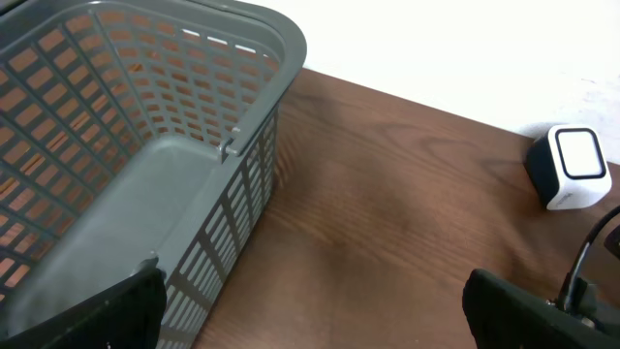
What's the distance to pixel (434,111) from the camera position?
25 in
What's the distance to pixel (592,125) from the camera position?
22 in
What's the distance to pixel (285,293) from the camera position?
17 in
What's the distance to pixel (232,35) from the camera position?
13 in
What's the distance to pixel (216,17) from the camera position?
13 in
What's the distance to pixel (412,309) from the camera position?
17 in
